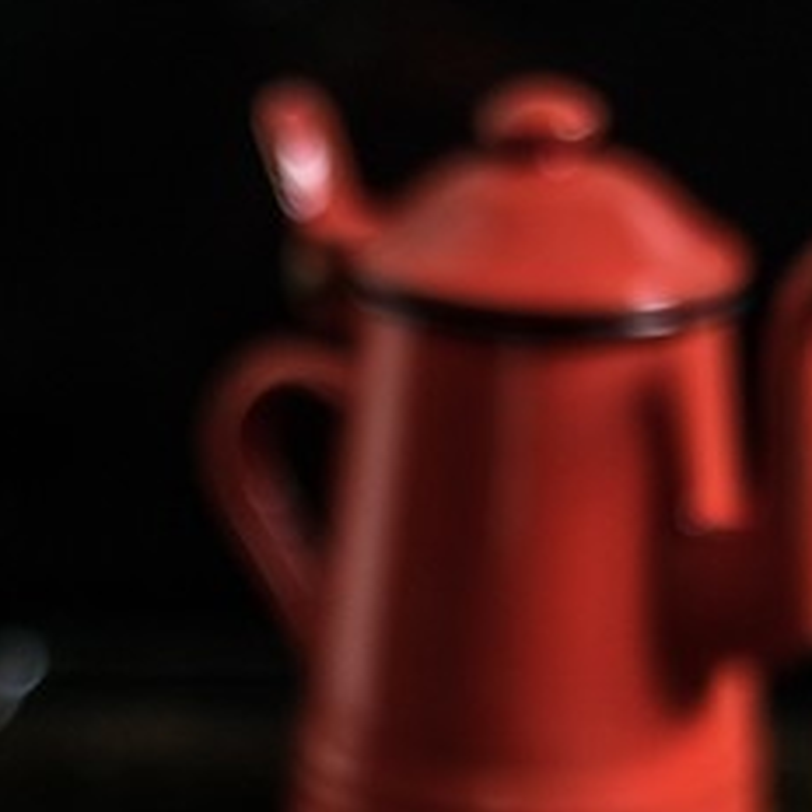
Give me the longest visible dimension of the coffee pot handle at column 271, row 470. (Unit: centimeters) 8.0cm
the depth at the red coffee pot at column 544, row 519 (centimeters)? 118.1cm
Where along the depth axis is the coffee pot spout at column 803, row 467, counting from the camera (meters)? 1.164m
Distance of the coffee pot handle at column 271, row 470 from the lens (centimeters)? 131.8cm
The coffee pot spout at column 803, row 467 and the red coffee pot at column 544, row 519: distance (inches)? 2.6in
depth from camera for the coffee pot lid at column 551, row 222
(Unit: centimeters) 117.5cm
